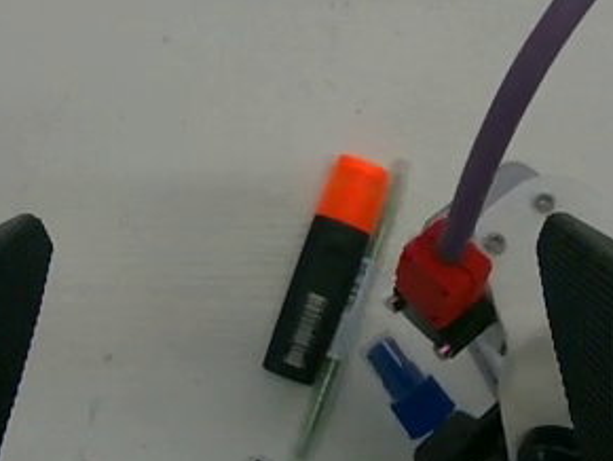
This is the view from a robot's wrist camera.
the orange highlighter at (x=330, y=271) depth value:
14.5 in
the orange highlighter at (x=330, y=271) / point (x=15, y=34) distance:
7.4 in
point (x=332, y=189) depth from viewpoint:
14.9 in
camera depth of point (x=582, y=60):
16.7 in
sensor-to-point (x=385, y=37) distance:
16.3 in
